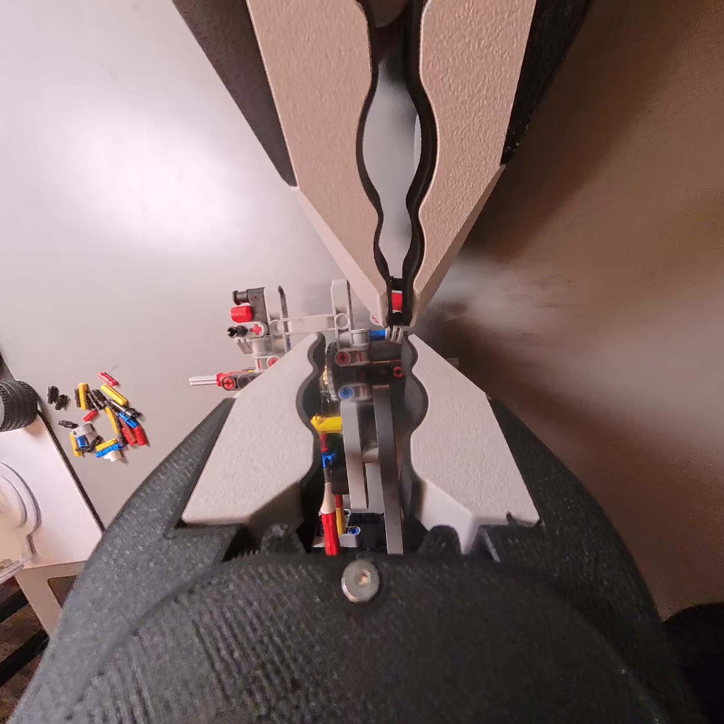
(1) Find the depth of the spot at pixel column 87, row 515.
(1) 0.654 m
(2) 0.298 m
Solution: 2
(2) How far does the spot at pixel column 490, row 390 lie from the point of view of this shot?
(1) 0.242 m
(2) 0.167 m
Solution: 2
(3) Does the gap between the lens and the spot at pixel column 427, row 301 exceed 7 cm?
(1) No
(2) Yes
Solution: 2
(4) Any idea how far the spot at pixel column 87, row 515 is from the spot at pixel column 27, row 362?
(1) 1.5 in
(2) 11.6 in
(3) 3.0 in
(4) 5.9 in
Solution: 4
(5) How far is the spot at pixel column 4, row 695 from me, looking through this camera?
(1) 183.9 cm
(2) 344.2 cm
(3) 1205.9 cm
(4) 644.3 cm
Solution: 1
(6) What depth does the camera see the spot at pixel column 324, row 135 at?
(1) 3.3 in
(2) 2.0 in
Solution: 1
